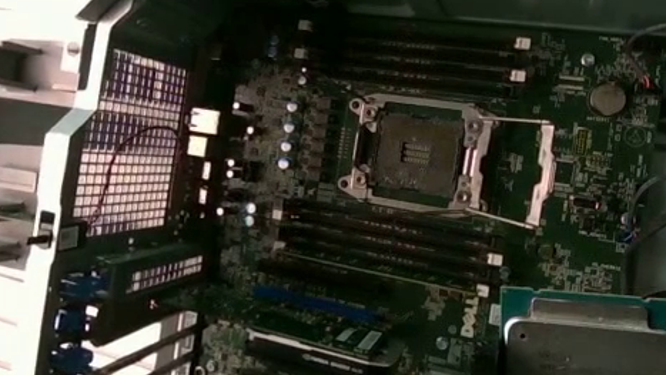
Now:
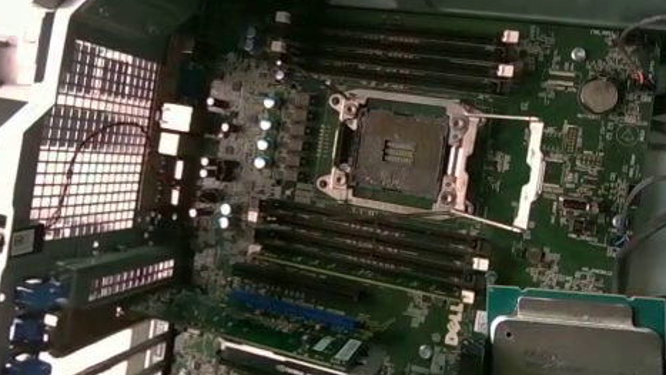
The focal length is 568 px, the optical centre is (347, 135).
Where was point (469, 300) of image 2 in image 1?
[484, 293]
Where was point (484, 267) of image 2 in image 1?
[498, 262]
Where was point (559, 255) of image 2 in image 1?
[570, 251]
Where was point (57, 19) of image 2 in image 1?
[99, 30]
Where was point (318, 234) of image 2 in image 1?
[340, 231]
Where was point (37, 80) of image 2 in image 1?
[81, 87]
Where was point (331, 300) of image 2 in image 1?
[352, 294]
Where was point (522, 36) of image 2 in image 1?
[534, 42]
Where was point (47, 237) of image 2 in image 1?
[89, 233]
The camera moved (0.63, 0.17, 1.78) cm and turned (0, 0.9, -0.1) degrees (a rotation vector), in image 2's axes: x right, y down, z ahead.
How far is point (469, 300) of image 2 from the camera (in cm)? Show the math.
In image 1: (484, 293)
Lens distortion: small
Corrected for the turn = (484, 293) rotated by (0, -0.9, 0.1) degrees = (474, 293)
Shift in y = 293 - 300 = -7 px, too small to triangulate
Depth by eye: about 29.4 cm
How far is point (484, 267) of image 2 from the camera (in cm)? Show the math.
In image 1: (498, 262)
Lens distortion: small
Corrected for the turn = (498, 262) rotated by (0, -0.9, 0.1) degrees = (488, 262)
Shift in y = 262 - 267 = -5 px, too small to triangulate
Depth by eye: about 29.2 cm
